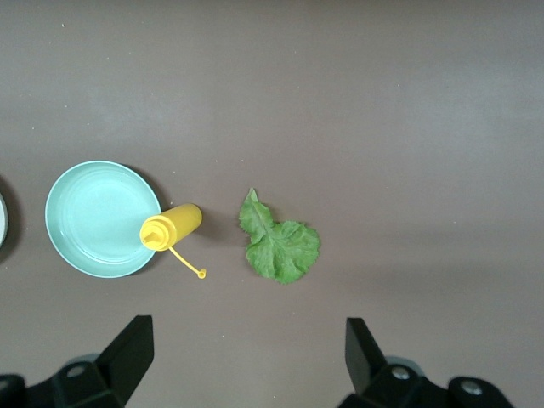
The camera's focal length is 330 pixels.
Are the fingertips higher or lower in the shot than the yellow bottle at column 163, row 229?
lower
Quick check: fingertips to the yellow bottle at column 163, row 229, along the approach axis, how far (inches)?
9.9 inches
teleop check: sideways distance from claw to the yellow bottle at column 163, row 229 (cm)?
12.6 centimetres to the left
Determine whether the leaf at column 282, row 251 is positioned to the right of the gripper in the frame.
yes
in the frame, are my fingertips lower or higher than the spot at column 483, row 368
higher
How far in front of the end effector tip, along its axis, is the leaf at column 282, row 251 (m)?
0.388 metres
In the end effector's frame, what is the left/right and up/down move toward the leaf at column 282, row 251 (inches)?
1.1 inches to the right / 2.5 inches down
